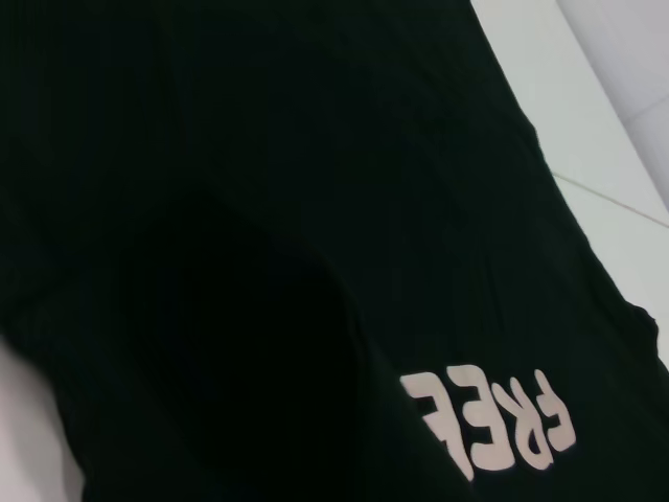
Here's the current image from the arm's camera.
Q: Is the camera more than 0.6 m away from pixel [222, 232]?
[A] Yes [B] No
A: B
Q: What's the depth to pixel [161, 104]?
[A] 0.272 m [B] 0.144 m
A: A
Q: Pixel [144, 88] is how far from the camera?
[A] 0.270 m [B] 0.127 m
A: A
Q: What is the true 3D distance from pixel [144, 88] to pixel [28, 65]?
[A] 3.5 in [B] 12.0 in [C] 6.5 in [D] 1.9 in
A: D
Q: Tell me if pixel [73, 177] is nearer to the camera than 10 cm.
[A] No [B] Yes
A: A
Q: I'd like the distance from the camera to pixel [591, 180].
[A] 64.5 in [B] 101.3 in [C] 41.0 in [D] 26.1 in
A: D
